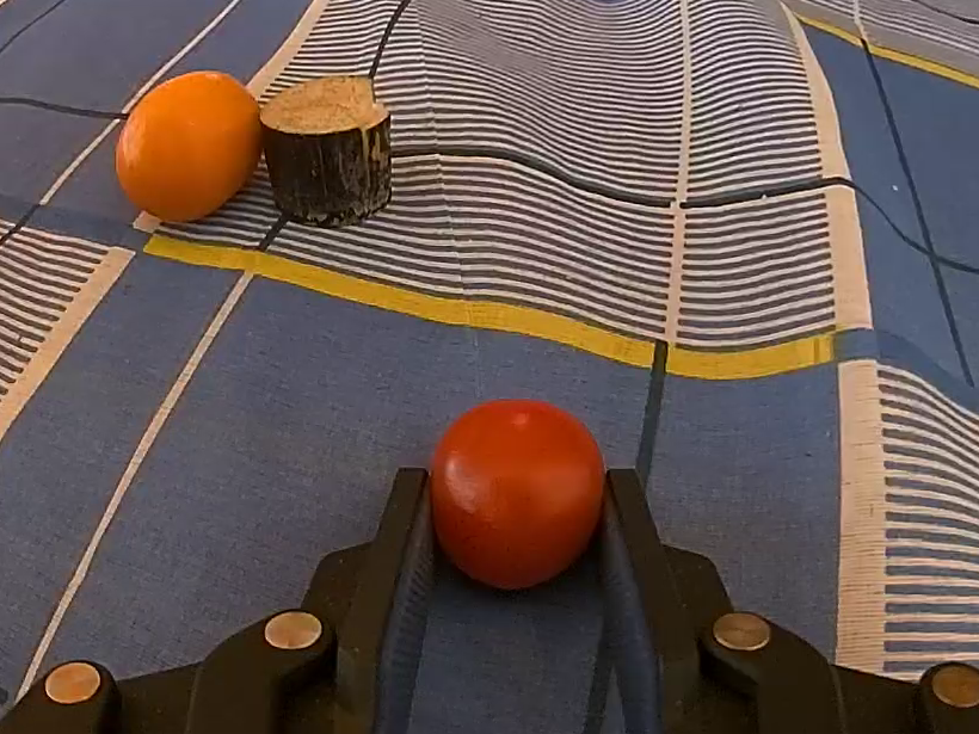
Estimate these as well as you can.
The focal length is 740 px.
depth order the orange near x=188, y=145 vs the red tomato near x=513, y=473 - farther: The orange
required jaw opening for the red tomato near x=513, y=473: 0.026 meters
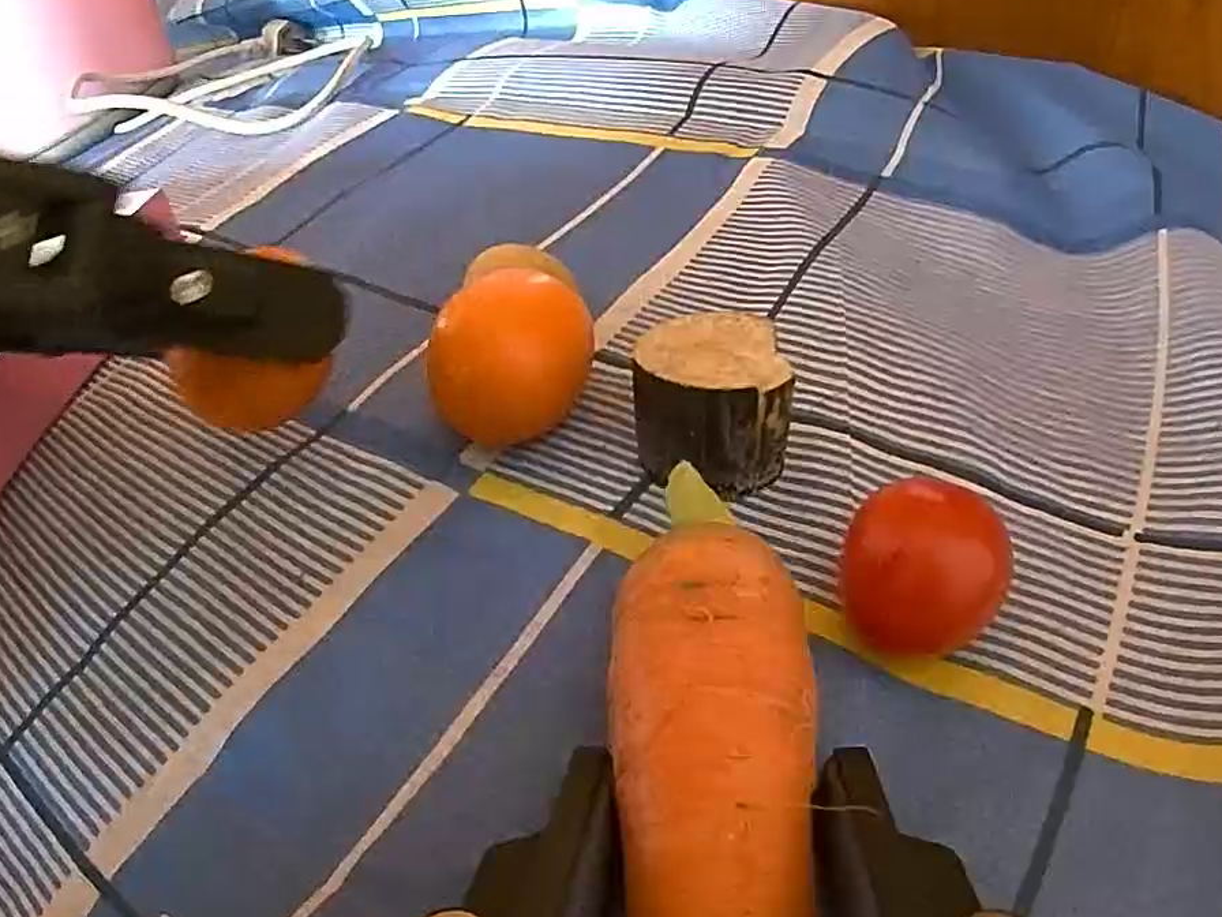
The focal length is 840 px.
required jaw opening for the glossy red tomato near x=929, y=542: 0.027 meters
